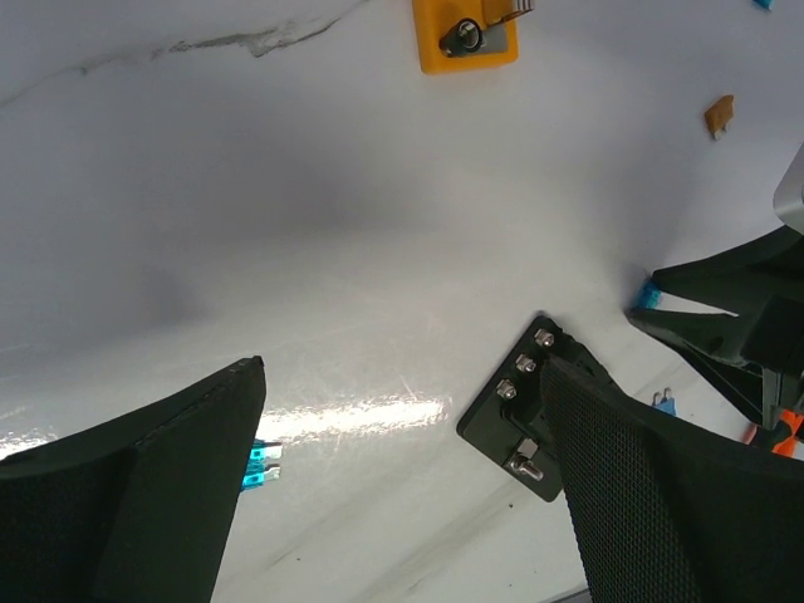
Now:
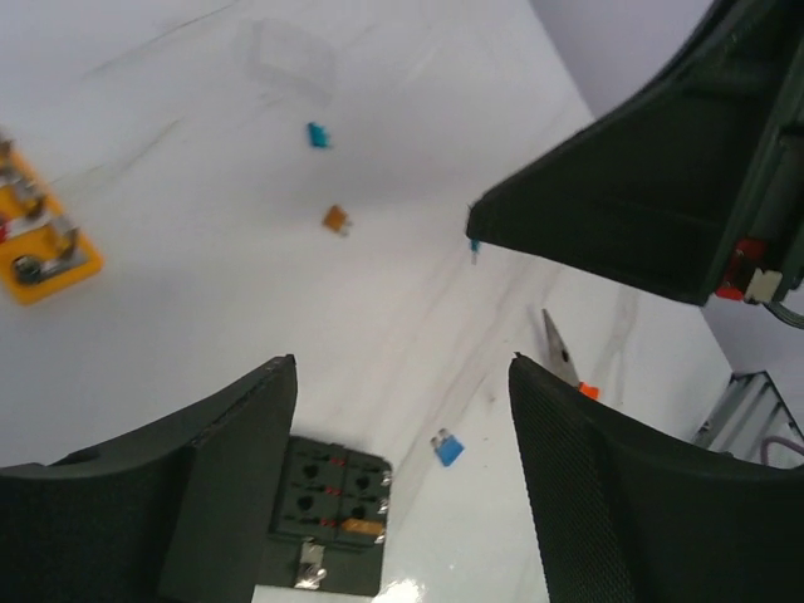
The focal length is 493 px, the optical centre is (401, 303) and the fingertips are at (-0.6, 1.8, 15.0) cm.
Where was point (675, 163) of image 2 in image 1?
out of view
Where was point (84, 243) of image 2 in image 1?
[512, 28]
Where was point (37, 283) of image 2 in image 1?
[458, 57]
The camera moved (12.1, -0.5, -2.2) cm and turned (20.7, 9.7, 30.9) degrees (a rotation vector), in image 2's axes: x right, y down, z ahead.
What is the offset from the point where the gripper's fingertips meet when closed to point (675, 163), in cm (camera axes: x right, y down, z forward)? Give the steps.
In image 1: out of view, so can't triangulate
Depth by eye ≈ 14.8 cm
Right of the camera = (x − centre x) × depth / focal length = (675 − 401) × 14.8 / 493 = 8.2 cm
Down from the camera = (y − centre y) × depth / focal length = (163 − 303) × 14.8 / 493 = -4.2 cm
From the fingertips = (right, down, depth) − fingertips = (8.2, -4.2, 14.8) − (-0.6, 1.8, 15.0) = (8.8, -6.0, -0.2) cm
Would the fingertips close on that exact spot? no
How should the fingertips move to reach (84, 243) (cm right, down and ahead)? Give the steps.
In image 1: (512, 28)
Lens distortion: small
Without the rotation = (512, 28) rotated by (-20.7, -9.7, -30.9) degrees = (329, 229)
Parallax in x = 329 − 84 = 245 px
Pixels from centre = 329 − 401 = -72 px
Depth = (focal length × move right − pixels from centre × move ahead) / parallax = (493 × 12.1 − (-72) × (-2.2)) / 245 = (5965.3 − 158.4) / 245 = 5806.9 / 245 = 23.7 cm
Right of the camera ≈ -15.4 cm
Down from the camera ≈ -2.9 cm
From the fingertips = (right, down, depth) − fingertips = (-15.4, -2.9, 23.7) − (-0.6, 1.8, 15.0) = (-14.8, -4.7, 8.7) cm
Would the fingertips close on that exact spot? no
